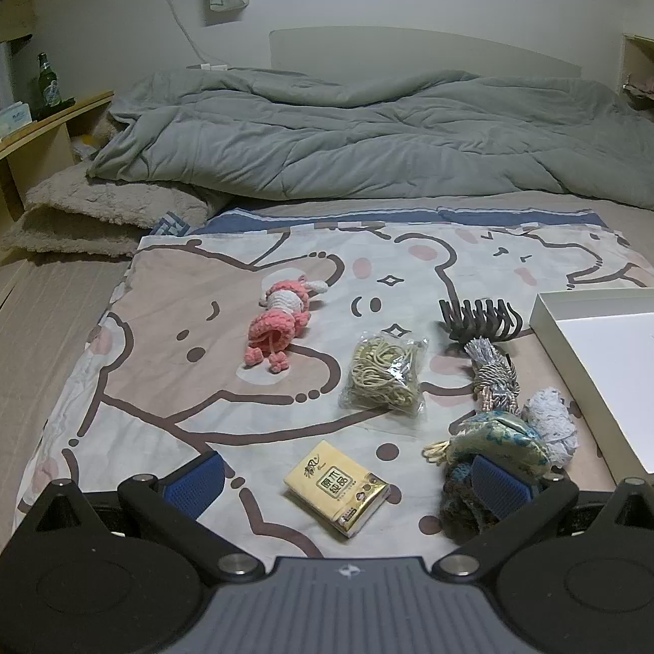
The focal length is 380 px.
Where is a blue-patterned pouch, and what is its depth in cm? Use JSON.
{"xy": [500, 445], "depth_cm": 26.1}
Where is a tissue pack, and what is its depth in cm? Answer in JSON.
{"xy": [336, 487], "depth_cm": 29.6}
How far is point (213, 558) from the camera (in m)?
0.06
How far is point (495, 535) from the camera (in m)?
0.07
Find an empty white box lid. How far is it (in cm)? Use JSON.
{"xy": [641, 372], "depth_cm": 38.9}
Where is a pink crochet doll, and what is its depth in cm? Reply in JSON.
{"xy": [281, 322], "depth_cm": 40.9}
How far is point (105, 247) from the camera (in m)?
0.61
